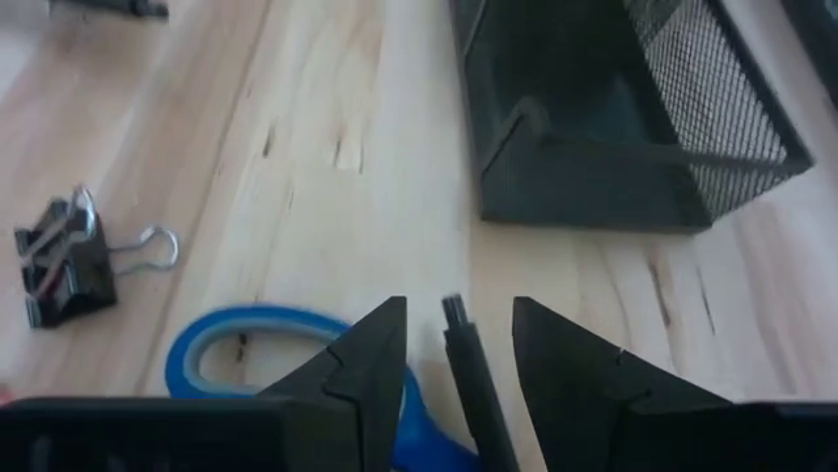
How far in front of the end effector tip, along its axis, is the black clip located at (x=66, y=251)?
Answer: Roughly 1.4 cm ahead of the tips.
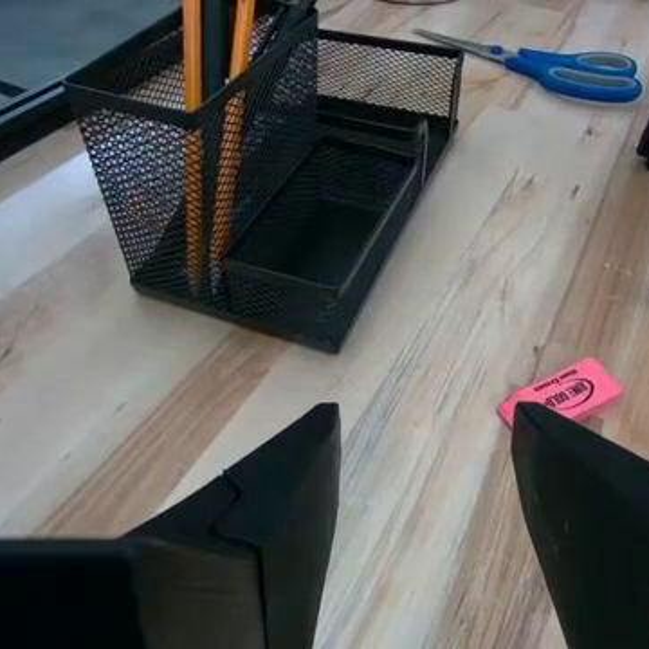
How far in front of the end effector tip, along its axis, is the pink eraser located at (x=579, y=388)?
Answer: Roughly 11.9 cm ahead of the tips.
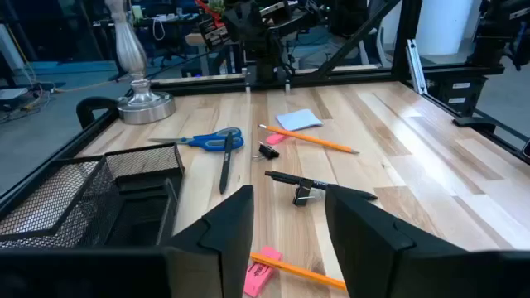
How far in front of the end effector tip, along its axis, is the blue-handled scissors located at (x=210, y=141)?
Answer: Roughly 35.1 cm ahead of the tips.
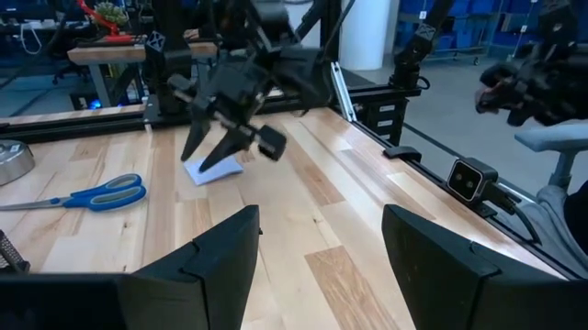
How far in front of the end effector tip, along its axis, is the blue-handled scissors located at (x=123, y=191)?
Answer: Roughly 27.5 cm ahead of the tips.
